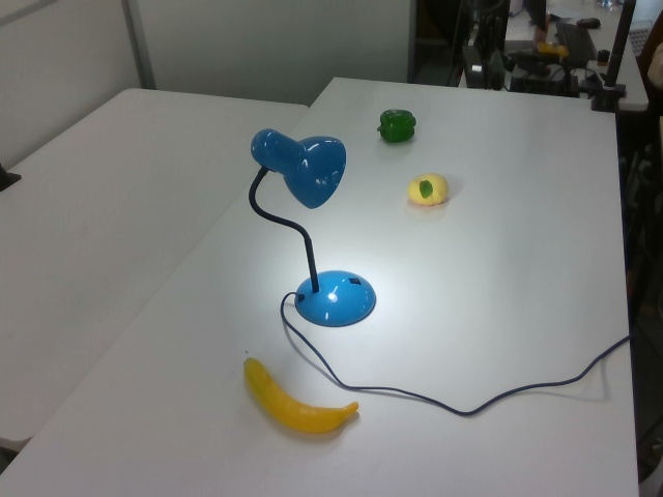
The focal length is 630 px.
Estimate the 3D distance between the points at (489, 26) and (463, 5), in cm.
5.4
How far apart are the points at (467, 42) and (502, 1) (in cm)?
7.9
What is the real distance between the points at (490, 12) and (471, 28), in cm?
3.6
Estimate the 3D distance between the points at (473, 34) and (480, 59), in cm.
4.3
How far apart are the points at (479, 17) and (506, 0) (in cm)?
4.8
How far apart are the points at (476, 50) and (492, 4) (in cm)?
7.0
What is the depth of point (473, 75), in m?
1.07
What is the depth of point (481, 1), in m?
0.97
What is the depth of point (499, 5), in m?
0.98
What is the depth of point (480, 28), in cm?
99.5
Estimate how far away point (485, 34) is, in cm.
101.9
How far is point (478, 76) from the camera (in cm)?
107.2
